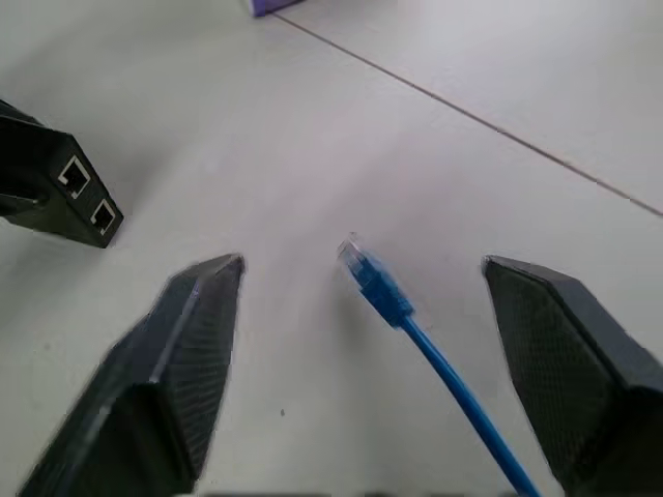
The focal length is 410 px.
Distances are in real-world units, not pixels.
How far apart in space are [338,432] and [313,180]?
0.103 meters

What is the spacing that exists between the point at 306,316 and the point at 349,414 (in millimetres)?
37

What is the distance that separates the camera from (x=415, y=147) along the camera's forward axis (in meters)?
0.184

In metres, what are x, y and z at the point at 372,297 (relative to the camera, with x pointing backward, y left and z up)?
(-0.130, -0.015, -0.016)

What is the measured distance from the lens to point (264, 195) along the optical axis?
0.180 m

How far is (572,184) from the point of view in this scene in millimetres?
168

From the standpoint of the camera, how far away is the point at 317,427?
0.126m

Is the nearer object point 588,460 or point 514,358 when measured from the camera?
point 588,460

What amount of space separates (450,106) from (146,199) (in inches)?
5.96

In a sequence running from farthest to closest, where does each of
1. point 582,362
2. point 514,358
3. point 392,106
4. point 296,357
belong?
1. point 392,106
2. point 296,357
3. point 514,358
4. point 582,362

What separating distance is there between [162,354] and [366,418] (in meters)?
0.084

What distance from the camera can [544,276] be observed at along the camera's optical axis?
7.8 centimetres

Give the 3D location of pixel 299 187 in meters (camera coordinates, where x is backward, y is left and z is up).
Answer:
(-0.179, 0.011, 0.026)

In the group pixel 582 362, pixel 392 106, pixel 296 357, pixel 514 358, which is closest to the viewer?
pixel 582 362

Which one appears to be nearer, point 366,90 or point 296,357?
point 296,357

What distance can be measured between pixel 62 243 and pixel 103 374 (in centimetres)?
14.8

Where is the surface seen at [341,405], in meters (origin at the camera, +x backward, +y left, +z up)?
(-0.129, -0.005, -0.050)

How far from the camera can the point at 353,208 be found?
170 millimetres

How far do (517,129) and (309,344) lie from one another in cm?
13.6

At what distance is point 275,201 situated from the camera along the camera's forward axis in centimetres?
17.7

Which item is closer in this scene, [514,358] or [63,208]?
[514,358]

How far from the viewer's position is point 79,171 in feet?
0.515

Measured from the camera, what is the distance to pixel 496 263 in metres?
0.096
